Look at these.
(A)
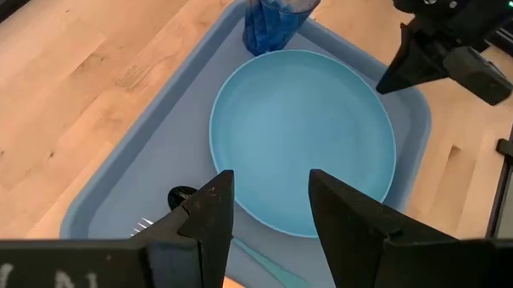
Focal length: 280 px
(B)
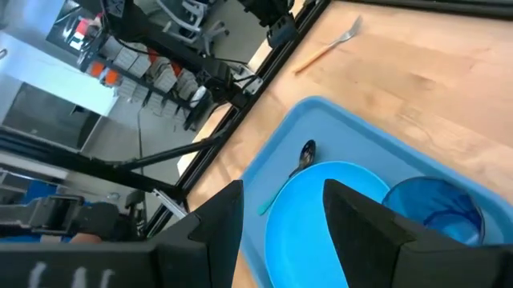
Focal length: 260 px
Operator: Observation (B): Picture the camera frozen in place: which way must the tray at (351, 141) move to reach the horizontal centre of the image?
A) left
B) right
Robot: A
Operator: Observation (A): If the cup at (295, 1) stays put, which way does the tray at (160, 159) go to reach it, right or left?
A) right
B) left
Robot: A
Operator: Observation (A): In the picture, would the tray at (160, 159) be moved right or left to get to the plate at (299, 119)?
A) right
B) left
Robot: A
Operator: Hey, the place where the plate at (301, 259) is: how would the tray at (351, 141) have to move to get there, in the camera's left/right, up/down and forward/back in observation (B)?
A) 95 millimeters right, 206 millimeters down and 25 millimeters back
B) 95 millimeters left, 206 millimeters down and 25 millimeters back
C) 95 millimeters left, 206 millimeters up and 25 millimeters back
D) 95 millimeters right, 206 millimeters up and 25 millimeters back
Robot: B
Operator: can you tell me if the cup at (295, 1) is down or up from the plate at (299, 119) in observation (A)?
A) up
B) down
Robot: A
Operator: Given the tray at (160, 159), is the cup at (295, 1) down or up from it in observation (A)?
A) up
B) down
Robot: A
